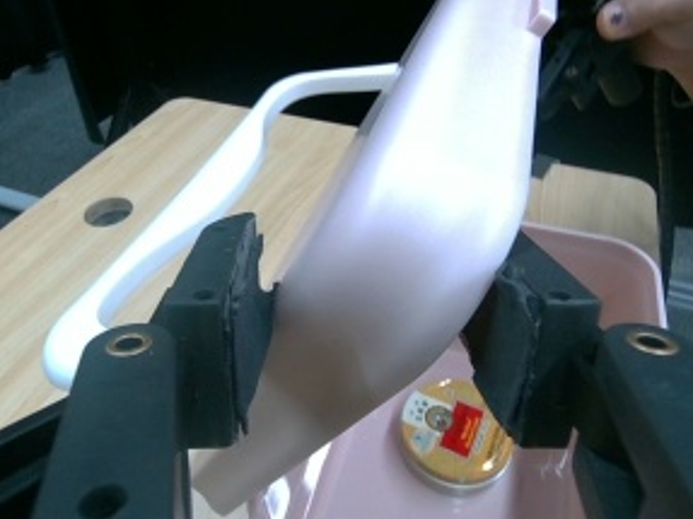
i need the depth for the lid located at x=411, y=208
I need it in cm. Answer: 8.7 cm from the camera.
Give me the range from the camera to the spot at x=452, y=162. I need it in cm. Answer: It's roughly 9.1 cm from the lens.
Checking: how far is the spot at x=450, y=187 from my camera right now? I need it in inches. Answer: The depth is 3.5 in.
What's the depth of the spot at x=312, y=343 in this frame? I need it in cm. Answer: Roughly 9.6 cm from the viewpoint.
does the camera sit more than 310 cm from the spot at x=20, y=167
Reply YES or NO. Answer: NO
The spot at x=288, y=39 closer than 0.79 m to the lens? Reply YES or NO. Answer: NO
